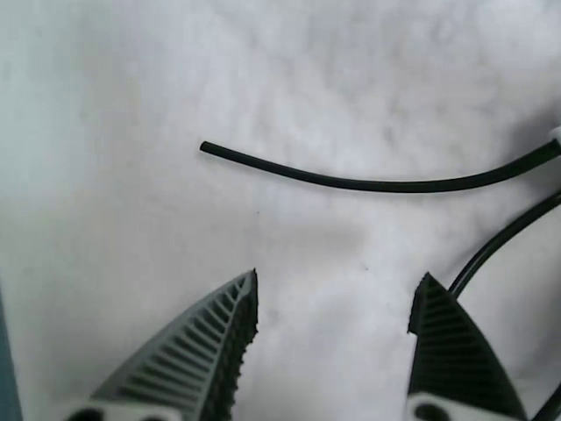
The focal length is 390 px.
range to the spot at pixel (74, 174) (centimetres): 16.8
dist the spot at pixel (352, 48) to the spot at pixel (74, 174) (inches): 4.9
